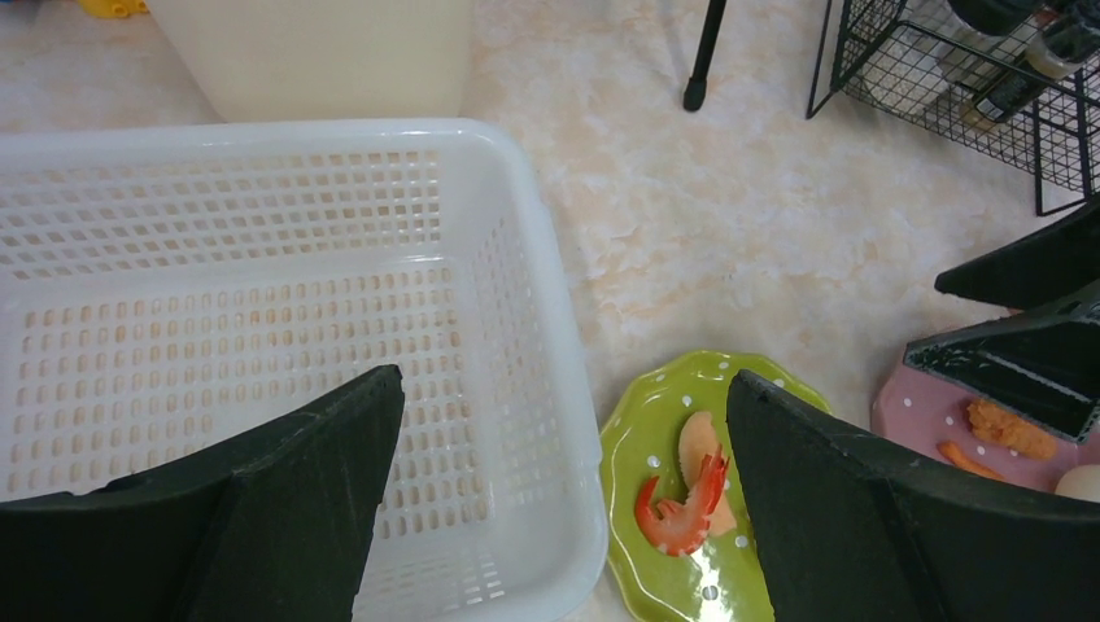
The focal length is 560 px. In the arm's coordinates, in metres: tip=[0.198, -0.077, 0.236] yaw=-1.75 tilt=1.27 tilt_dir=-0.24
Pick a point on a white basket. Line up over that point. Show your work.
White basket: pixel (260, 298)
Spot straight below the gripper: (498, 473)
Gap right in the picture ≈ -0.159 m
Gap up in the picture ≈ 0.108 m
Picture right, in the arm's axes = (cos(yaw), sin(yaw)) = (cos(-1.75), sin(-1.75)) = (-0.178, -0.984)
Picture up, in the arm's axes = (-sin(yaw), cos(yaw)) = (0.984, -0.178)
Move = gap right · picture right + gap up · picture up = -0.159 · (-0.178, -0.984) + 0.108 · (0.984, -0.178) = (0.135, 0.137) m
New position = tip + move = (0.198, -0.077) + (0.135, 0.137) = (0.333, 0.060) m
Distance to move = √(0.135² + 0.137²) = 0.192 m
Lined up already (within 0.02 m)? 0.192 ≥ 0.02, so no
